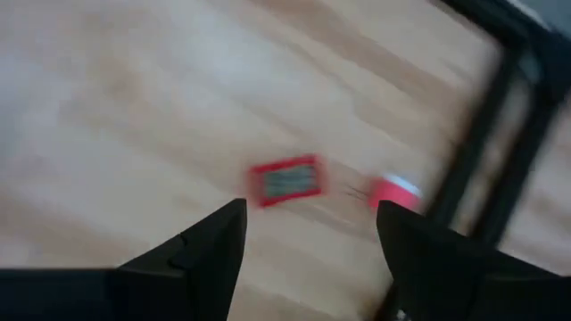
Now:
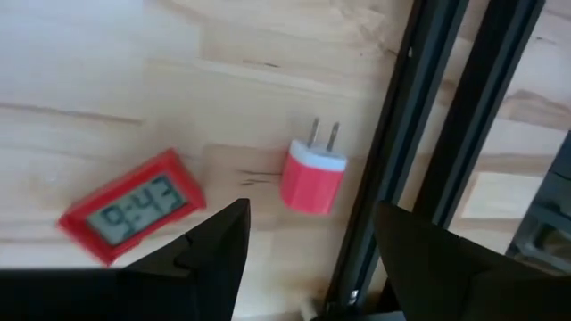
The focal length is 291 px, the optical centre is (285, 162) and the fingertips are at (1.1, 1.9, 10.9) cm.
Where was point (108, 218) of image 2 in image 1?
[271, 179]
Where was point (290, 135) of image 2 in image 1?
[383, 170]
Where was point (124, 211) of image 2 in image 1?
[282, 178]
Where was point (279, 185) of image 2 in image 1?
[365, 202]
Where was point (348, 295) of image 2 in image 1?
[395, 316]
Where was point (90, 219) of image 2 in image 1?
[262, 176]
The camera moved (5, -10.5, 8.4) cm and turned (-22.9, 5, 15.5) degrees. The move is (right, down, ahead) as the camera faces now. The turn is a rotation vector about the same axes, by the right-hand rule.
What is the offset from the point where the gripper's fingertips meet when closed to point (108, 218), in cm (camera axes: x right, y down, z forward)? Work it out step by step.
In image 1: (271, 179)
Lens distortion: small
Corrected for the turn = (271, 179) rotated by (22.9, -5, -15.5) degrees = (233, 67)
Parallax in y = 67 - 218 = -151 px
Pixels from centre = 67 - 162 = -95 px
Depth = (focal length · move down - pixels from centre · move ahead) / parallax = (291 · (-10.5) - (-95) · 8.4) / (-151) = (-3055.5 - (-798)) / (-151) = -2257.5 / (-151) = 15.0 cm
Right of the camera = (x - centre x) · depth / focal length = (108 - 285) · 15.0 / 291 = -9.1 cm
Down from the camera = (y - centre y) · depth / focal length = (218 - 162) · 15.0 / 291 = 2.9 cm
From the fingertips = (right, down, depth) - fingertips = (-9.1, 2.9, 15.0) - (1.1, 1.9, 10.9) = (-10.2, 1.0, 4.1) cm
Is that point where the fingertips would close? no
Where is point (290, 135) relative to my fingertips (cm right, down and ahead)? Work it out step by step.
In image 1: (383, 170)
Lens distortion: small
Corrected for the turn = (383, 170) rotated by (22.9, -5, -15.5) degrees = (345, 25)
Parallax in y = 25 - 135 = -110 px
Pixels from centre = 25 - 162 = -137 px
Depth = (focal length · move down - pixels from centre · move ahead) / parallax = (291 · (-10.5) - (-137) · 8.4) / (-110) = (-3055.5 - (-1150.8)) / (-110) = -1904.7 / (-110) = 17.3 cm
Right of the camera = (x - centre x) · depth / focal length = (290 - 285) · 17.3 / 291 = 0.3 cm
Down from the camera = (y - centre y) · depth / focal length = (135 - 162) · 17.3 / 291 = -1.6 cm
From the fingertips = (right, down, depth) - fingertips = (0.3, -1.6, 17.3) - (1.1, 1.9, 10.9) = (-0.8, -3.5, 6.4) cm
Is that point where the fingertips would close? no
